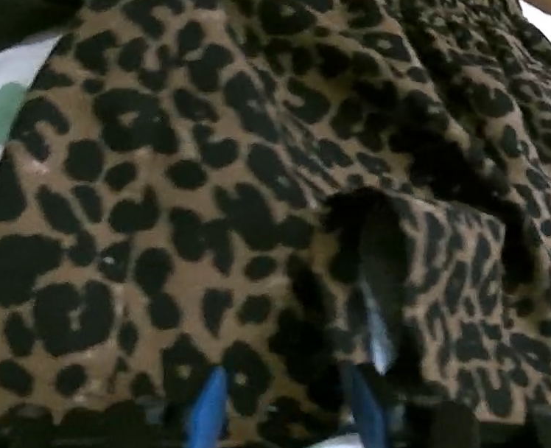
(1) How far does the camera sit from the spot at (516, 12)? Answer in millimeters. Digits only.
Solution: 412
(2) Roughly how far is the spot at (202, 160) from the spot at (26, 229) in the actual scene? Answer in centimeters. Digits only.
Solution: 6
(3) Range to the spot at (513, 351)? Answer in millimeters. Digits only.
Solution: 223
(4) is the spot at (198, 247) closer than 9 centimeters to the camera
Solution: No
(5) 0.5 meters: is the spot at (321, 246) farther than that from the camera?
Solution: No
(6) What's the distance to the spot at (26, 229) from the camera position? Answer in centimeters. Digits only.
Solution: 15
